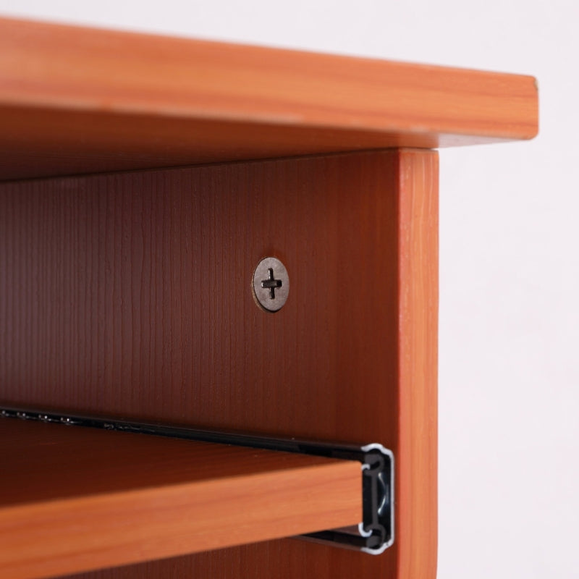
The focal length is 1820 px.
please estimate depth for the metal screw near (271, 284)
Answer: Around 49 cm
